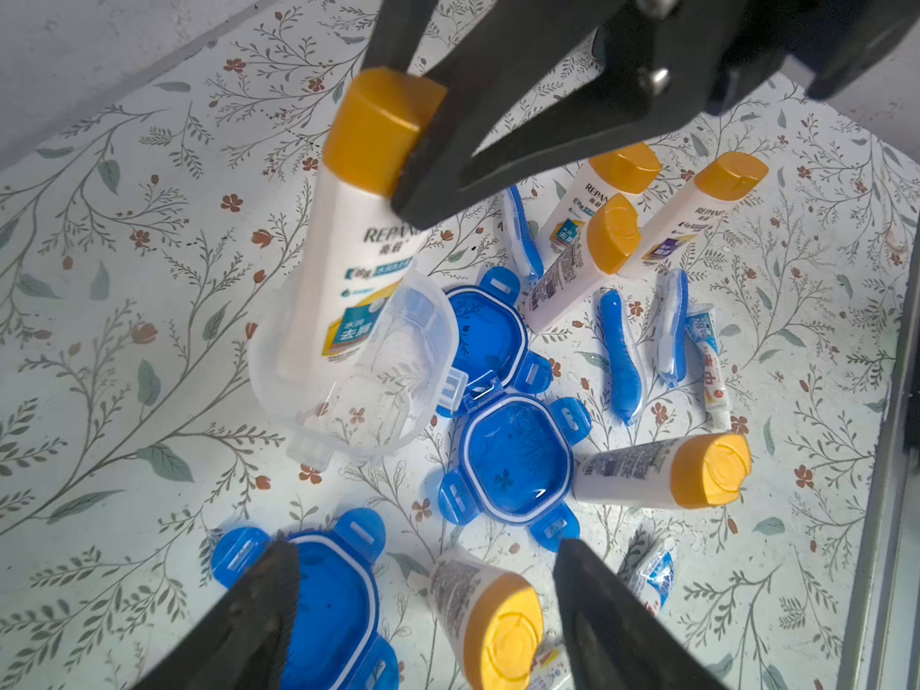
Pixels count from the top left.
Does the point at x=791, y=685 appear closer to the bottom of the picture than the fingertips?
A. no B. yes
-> B
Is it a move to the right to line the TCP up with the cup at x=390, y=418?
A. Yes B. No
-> B
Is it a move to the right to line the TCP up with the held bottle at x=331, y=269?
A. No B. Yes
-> A
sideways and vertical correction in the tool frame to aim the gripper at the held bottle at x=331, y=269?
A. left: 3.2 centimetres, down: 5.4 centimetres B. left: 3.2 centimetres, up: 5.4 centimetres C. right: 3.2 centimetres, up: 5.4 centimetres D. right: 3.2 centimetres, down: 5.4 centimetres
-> B
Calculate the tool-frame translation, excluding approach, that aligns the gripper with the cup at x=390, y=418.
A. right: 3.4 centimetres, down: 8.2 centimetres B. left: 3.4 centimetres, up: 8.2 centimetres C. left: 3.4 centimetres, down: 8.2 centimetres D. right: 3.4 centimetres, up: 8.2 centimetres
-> C
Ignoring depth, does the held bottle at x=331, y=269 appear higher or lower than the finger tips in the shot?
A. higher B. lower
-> A
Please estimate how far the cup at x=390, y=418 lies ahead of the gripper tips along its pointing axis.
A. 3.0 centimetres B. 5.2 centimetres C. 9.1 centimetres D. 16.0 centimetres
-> D
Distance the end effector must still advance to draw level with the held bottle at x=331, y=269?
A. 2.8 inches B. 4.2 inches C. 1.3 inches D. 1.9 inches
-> D
